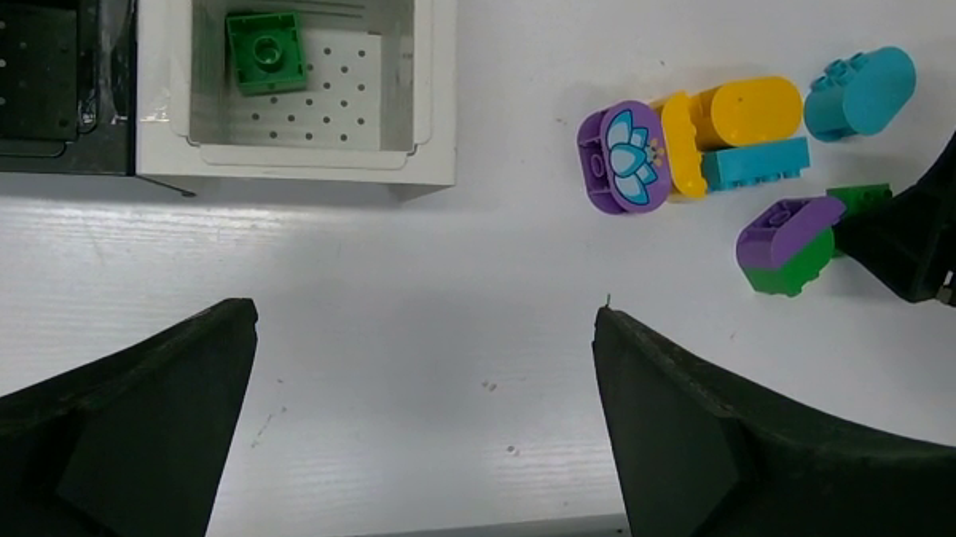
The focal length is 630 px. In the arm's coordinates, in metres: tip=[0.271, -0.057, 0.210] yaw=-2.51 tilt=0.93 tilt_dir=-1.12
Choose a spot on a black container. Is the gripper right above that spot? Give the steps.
Black container: at (16, 19)
Spot straight below the gripper: (348, 284)
Gap right in the image ≈ -0.156 m
Gap up in the image ≈ 0.123 m
Image right, in the arm's axes = (cos(yaw), sin(yaw)) = (cos(-2.51), sin(-2.51)) = (-0.807, -0.590)
Image up, in the arm's axes = (-sin(yaw), cos(yaw)) = (0.590, -0.807)
Move = gap right * image right + gap up * image up = -0.156 * (-0.807, -0.590) + 0.123 * (0.590, -0.807) = (0.198, -0.007) m
Goal = tip + move = (0.271, -0.057) + (0.198, -0.007) = (0.469, -0.064) m
Distance to move = sqrt(0.198^2 + (-0.007)^2) = 0.198 m
Lined up (within 0.02 m)? 0.198 >= 0.02, so no
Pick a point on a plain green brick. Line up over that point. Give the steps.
Plain green brick: at (266, 50)
Spot straight below the gripper: (348, 284)
Gap right in the image ≈ -0.044 m
Gap up in the image ≈ 0.115 m
Image right, in the arm's axes = (cos(yaw), sin(yaw)) = (cos(-2.51), sin(-2.51)) = (-0.807, -0.590)
Image up, in the arm's axes = (-sin(yaw), cos(yaw)) = (0.590, -0.807)
Move = gap right * image right + gap up * image up = -0.044 * (-0.807, -0.590) + 0.115 * (0.590, -0.807) = (0.103, -0.067) m
Goal = tip + move = (0.271, -0.057) + (0.103, -0.067) = (0.374, -0.124) m
Distance to move = sqrt(0.103^2 + (-0.067)^2) = 0.123 m
Lined up already (within 0.02 m)? 0.123 >= 0.02, so no
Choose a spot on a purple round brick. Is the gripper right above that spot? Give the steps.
Purple round brick: at (622, 156)
Spot straight below the gripper: (348, 284)
Gap right in the image ≈ 0.145 m
Gap up in the image ≈ 0.073 m
Image right, in the arm's axes = (cos(yaw), sin(yaw)) = (cos(-2.51), sin(-2.51)) = (-0.807, -0.590)
Image up, in the arm's axes = (-sin(yaw), cos(yaw)) = (0.590, -0.807)
Move = gap right * image right + gap up * image up = 0.145 * (-0.807, -0.590) + 0.073 * (0.590, -0.807) = (-0.074, -0.144) m
Goal = tip + move = (0.271, -0.057) + (-0.074, -0.144) = (0.197, -0.201) m
Distance to move = sqrt((-0.074)^2 + (-0.144)^2) = 0.162 m
Lined up (within 0.02 m)? 0.162 >= 0.02, so no
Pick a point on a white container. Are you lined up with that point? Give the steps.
White container: at (434, 51)
Spot straight below the gripper: (348, 284)
Gap right in the image ≈ 0.017 m
Gap up in the image ≈ 0.088 m
Image right, in the arm's axes = (cos(yaw), sin(yaw)) = (cos(-2.51), sin(-2.51)) = (-0.807, -0.590)
Image up, in the arm's axes = (-sin(yaw), cos(yaw)) = (0.590, -0.807)
Move = gap right * image right + gap up * image up = 0.017 * (-0.807, -0.590) + 0.088 * (0.590, -0.807) = (0.038, -0.081) m
Goal = tip + move = (0.271, -0.057) + (0.038, -0.081) = (0.309, -0.138) m
Distance to move = sqrt(0.038^2 + (-0.081)^2) = 0.089 m
Lined up (within 0.02 m)? 0.089 >= 0.02, so no
